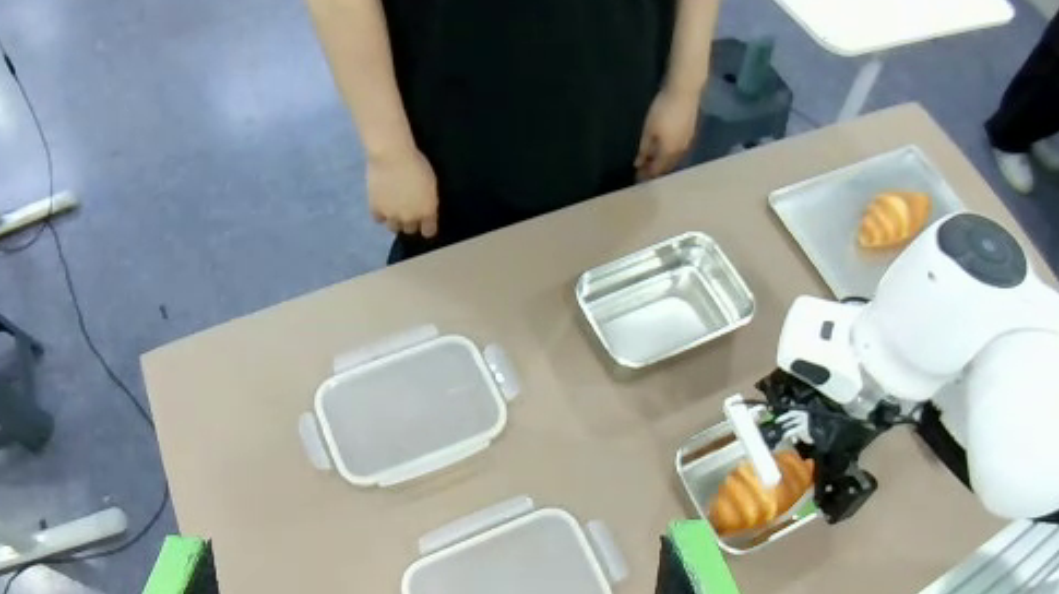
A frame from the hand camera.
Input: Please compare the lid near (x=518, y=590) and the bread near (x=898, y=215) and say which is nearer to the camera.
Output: lid
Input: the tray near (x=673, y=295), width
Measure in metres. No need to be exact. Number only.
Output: 0.12
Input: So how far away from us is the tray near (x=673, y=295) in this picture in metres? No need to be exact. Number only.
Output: 0.90
